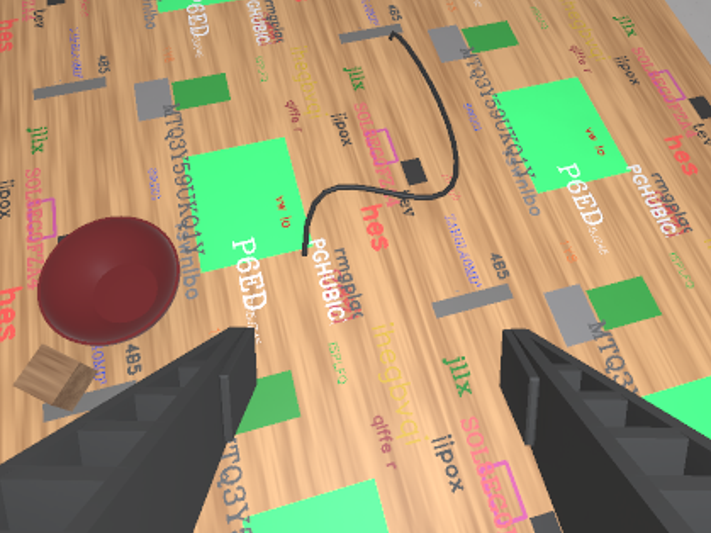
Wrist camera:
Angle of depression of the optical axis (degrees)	68
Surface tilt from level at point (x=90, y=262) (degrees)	45
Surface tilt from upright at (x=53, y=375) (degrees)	90
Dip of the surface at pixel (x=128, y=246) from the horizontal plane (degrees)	45
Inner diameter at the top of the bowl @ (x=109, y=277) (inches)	3.5
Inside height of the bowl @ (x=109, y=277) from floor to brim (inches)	1.2
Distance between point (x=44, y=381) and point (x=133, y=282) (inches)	3.4
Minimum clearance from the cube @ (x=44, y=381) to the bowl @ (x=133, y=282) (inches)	0.4
